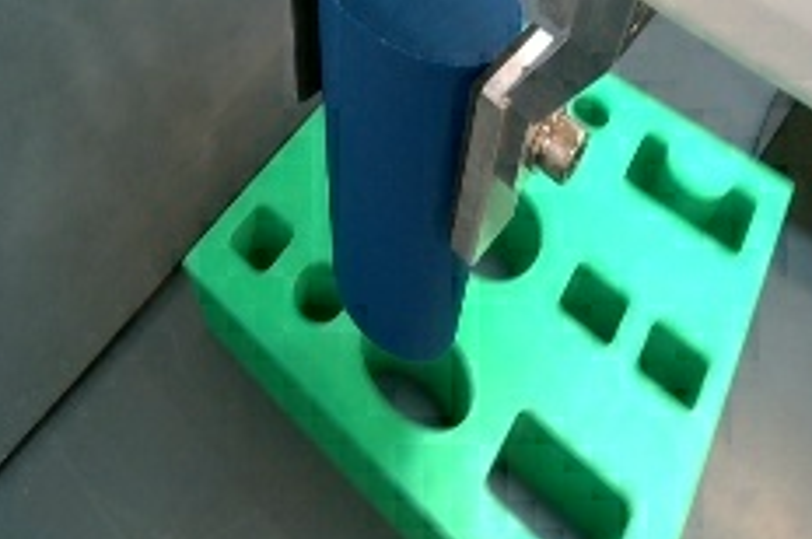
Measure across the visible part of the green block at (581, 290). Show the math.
True size ≈ 23.9 cm
Endpoints: (374, 499), (725, 147)
Apparent size = √((725 - 374)² + (499 - 147)²) = 497 px
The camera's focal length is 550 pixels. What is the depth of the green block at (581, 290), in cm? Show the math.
Distance = focal length · true size / apparent size = 550 · 23.9 / 497 = 26.4 cm
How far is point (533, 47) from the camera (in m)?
0.117
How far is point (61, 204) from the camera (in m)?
0.284
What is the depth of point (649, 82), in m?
0.398
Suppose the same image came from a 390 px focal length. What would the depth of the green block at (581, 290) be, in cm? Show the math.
Distance = focal length · true size / apparent size = 390 · 23.9 / 497 = 18.8 cm
